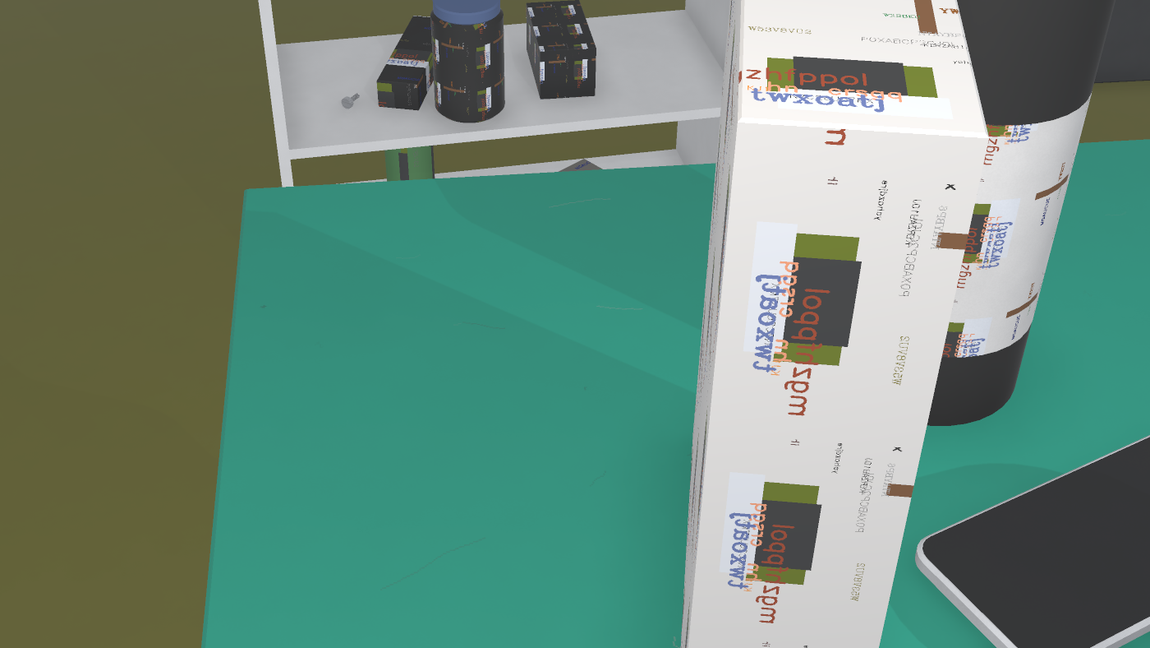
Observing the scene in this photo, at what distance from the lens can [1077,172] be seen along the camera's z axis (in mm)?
832

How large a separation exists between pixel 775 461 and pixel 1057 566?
256 millimetres

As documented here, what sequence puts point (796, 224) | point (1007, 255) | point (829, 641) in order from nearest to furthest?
point (796, 224), point (829, 641), point (1007, 255)

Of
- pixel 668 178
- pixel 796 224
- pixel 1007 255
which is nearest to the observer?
pixel 796 224

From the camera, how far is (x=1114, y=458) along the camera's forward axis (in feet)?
2.077

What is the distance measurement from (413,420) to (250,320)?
111mm

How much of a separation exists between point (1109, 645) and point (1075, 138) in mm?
199

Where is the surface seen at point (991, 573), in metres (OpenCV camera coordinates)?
(0.164, 0.098, 0.579)

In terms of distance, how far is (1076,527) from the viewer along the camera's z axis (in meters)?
0.600

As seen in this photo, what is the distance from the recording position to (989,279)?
611 millimetres

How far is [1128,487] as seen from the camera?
61.9 centimetres

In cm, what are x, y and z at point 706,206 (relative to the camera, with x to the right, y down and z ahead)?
(7.2, -6.4, 79.8)

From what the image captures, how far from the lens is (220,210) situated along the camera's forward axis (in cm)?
205.3

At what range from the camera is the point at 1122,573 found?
580 millimetres

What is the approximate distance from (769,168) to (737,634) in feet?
0.509

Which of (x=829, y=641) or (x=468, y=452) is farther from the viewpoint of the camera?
(x=468, y=452)

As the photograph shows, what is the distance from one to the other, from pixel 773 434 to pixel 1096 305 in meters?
0.420

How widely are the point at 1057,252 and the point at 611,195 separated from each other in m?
0.238

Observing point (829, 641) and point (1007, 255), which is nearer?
point (829, 641)

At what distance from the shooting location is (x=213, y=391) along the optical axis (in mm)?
1750

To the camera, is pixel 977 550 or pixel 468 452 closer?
pixel 977 550

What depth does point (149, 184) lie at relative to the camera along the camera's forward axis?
210.3 centimetres

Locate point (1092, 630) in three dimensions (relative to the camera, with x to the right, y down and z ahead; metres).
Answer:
(0.197, 0.116, 0.557)
